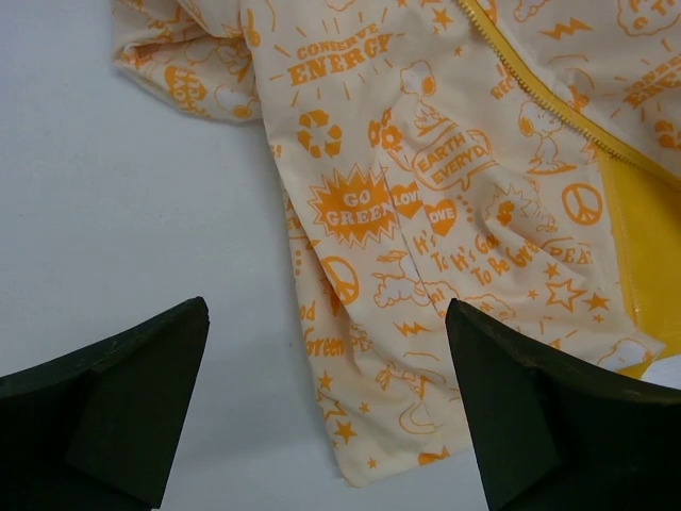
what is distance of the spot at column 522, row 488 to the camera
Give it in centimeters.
That's 8.8 cm.

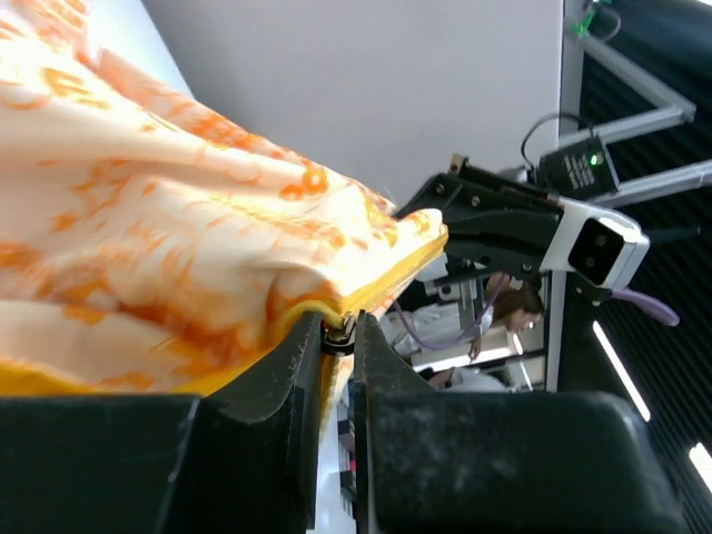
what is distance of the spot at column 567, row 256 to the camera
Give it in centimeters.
That's 33.7 cm.

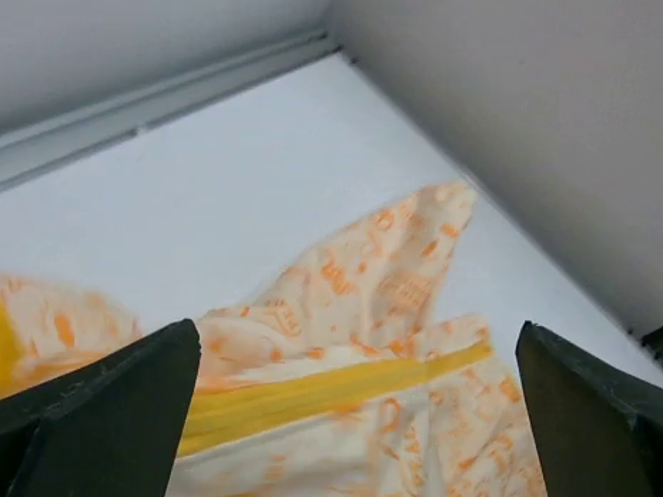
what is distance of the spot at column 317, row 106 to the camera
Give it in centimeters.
That's 74.6 cm.

